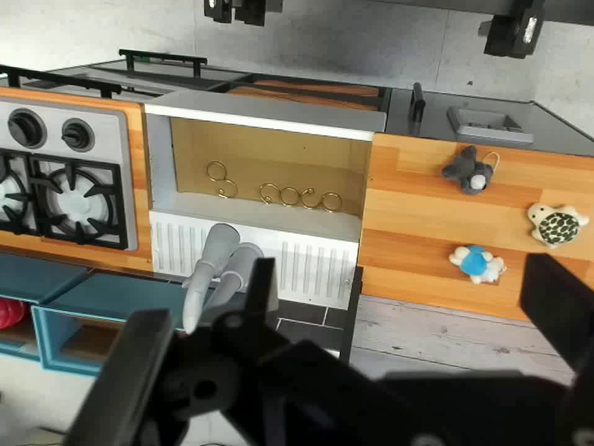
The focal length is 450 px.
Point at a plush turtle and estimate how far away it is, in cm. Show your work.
Location: (557, 225)
Edge pixels: (555, 247), (559, 206)
Size in the image = sqrt((559 - 555)**2 + (247 - 206)**2) = 41 px
True size ~ 5.4 cm
Depth = focal length * true size / size in the image = 450 * 5.4 / 41 = 59.3 cm
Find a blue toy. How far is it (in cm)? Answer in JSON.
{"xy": [474, 261], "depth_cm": 62.2}
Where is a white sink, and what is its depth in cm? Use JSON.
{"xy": [265, 114], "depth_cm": 67.7}
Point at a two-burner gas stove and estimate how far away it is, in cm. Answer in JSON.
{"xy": [116, 126], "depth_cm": 66.2}
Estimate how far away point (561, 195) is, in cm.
58.3
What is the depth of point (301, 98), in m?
0.895
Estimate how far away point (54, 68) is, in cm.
132.4
